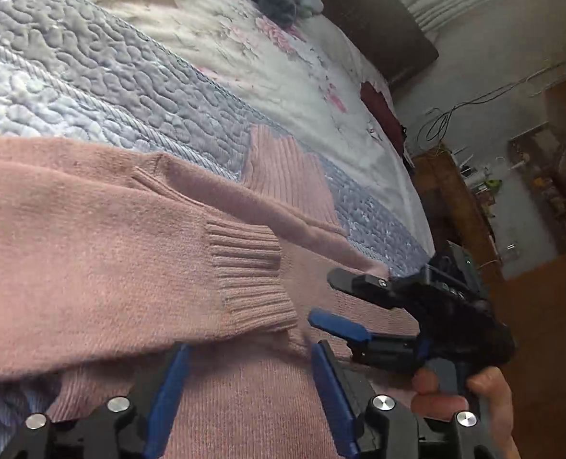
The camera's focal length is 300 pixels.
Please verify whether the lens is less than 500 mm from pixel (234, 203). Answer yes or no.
Yes
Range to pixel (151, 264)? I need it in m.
About 0.163 m
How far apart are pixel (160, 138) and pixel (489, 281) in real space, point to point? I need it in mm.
About 1848 mm
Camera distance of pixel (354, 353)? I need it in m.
About 0.261 m
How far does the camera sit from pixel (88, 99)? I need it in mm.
About 197 mm
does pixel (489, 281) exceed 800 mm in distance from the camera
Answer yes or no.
Yes
